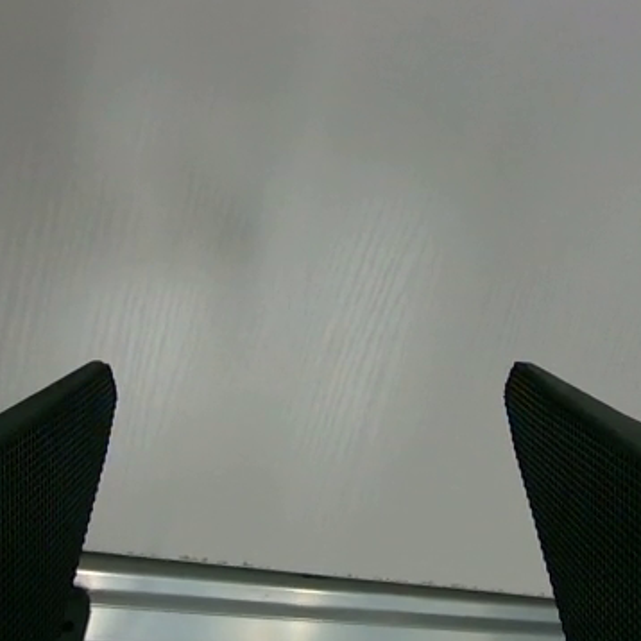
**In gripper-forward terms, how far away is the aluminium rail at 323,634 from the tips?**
0.9in

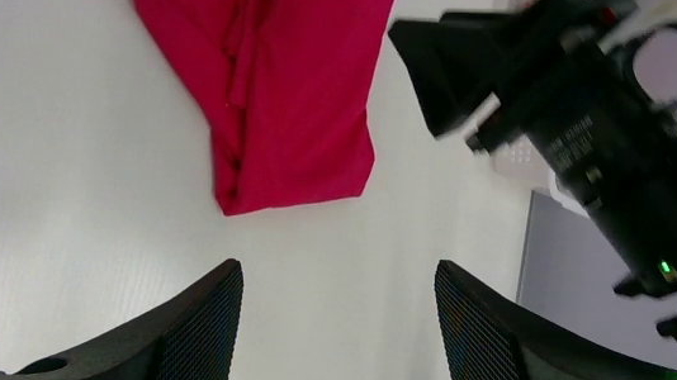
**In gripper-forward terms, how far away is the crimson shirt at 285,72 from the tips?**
11.6in

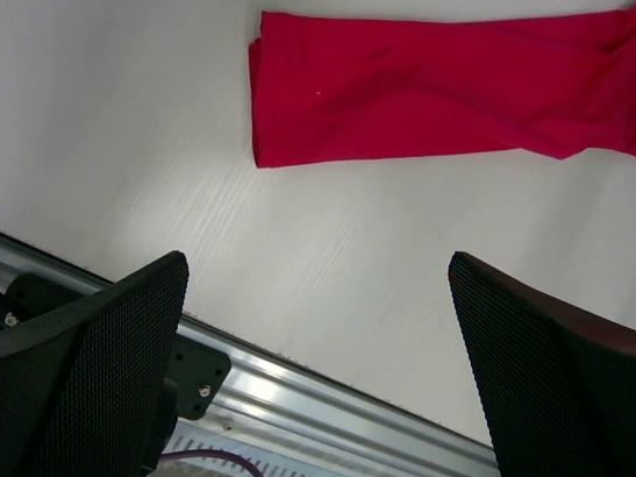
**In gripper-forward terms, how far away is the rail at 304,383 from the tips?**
3.1in

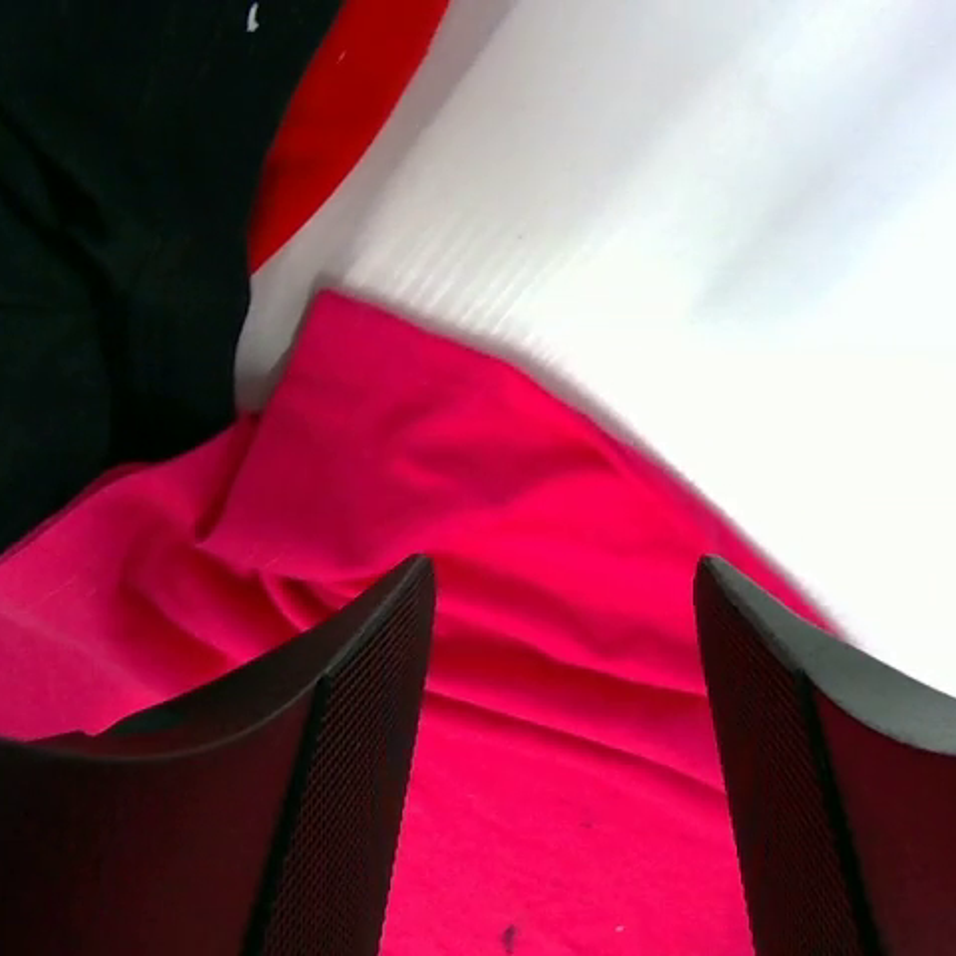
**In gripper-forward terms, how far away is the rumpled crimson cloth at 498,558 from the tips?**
2.7in

